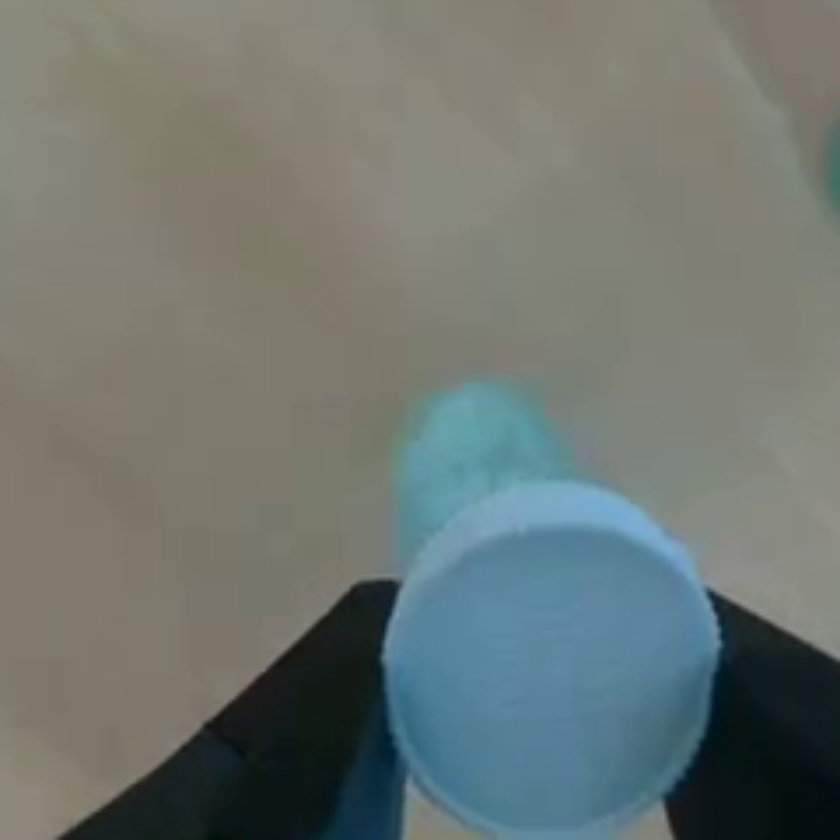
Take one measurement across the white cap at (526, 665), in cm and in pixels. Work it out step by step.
True size ≈ 2.6 cm
Edges: (386, 665), (715, 665)
Size in pixels = 715 - 386 = 329 px
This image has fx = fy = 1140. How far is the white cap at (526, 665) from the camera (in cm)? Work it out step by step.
Distance from the camera = focal length · true size / size in pixels = 1140 · 2.6 / 329 = 9.0 cm
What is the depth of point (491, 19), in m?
0.141
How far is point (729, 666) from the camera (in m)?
0.087
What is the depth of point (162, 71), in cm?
13.5
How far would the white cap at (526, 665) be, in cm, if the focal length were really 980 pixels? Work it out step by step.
Distance from the camera = focal length · true size / size in pixels = 980 · 2.6 / 329 = 7.7 cm
